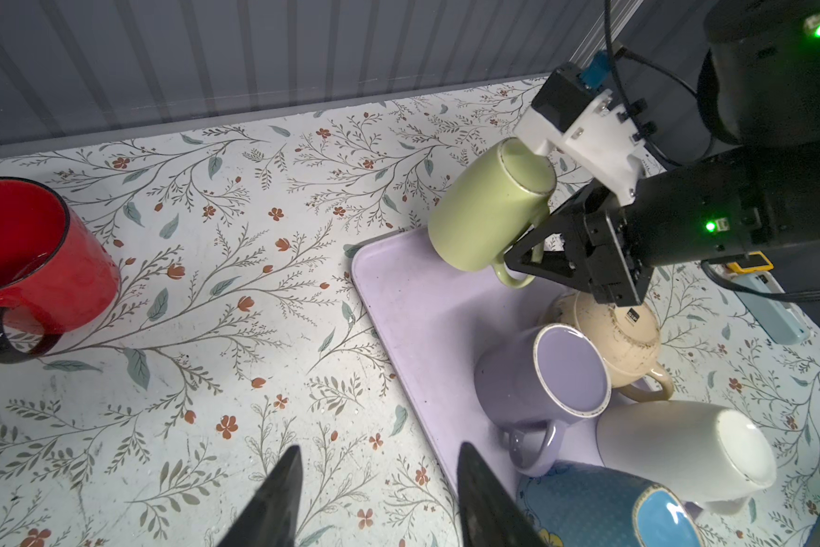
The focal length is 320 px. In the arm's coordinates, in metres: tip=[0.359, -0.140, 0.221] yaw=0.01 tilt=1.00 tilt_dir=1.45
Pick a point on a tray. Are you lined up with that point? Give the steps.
Tray: at (416, 311)
Spot straight below the gripper: (331, 471)
Gap right in the picture ≈ 0.084 m
Gap up in the picture ≈ 0.144 m
Picture right, in the arm's axes = (cos(yaw), sin(yaw)) = (cos(0.01), sin(0.01)) = (1.000, 0.010)
Picture up, in the arm's axes = (-sin(yaw), cos(yaw)) = (-0.010, 1.000)
Move = gap right * picture right + gap up * picture up = 0.084 * (1.000, 0.010) + 0.144 * (-0.010, 1.000) = (0.083, 0.145) m
New position = tip + move = (0.359, -0.140) + (0.083, 0.145) = (0.442, 0.005) m
Length of the move = sqrt(0.083^2 + 0.145^2) = 0.167 m
Lined up (within 0.02 m)? 0.167 >= 0.02, so no
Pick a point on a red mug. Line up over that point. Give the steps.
Red mug: at (11, 253)
Spot straight below the gripper: (331, 471)
Gap right in the picture ≈ -0.279 m
Gap up in the picture ≈ 0.152 m
Picture right, in the arm's axes = (cos(yaw), sin(yaw)) = (cos(0.01), sin(0.01)) = (1.000, 0.010)
Picture up, in the arm's axes = (-sin(yaw), cos(yaw)) = (-0.010, 1.000)
Move = gap right * picture right + gap up * picture up = -0.279 * (1.000, 0.010) + 0.152 * (-0.010, 1.000) = (-0.281, 0.149) m
New position = tip + move = (0.359, -0.140) + (-0.281, 0.149) = (0.078, 0.009) m
Length of the move = sqrt((-0.281)^2 + 0.149^2) = 0.318 m
Lined up already (within 0.02 m)? 0.318 >= 0.02, so no
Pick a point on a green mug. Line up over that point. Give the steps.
Green mug: at (489, 204)
Spot straight below the gripper: (331, 471)
Gap right in the picture ≈ 0.110 m
Gap up in the picture ≈ 0.179 m
Picture right, in the arm's axes = (cos(yaw), sin(yaw)) = (cos(0.01), sin(0.01)) = (1.000, 0.010)
Picture up, in the arm's axes = (-sin(yaw), cos(yaw)) = (-0.010, 1.000)
Move = gap right * picture right + gap up * picture up = 0.110 * (1.000, 0.010) + 0.179 * (-0.010, 1.000) = (0.108, 0.180) m
New position = tip + move = (0.359, -0.140) + (0.108, 0.180) = (0.467, 0.040) m
Length of the move = sqrt(0.108^2 + 0.180^2) = 0.210 m
Lined up already (within 0.02 m)? 0.210 >= 0.02, so no
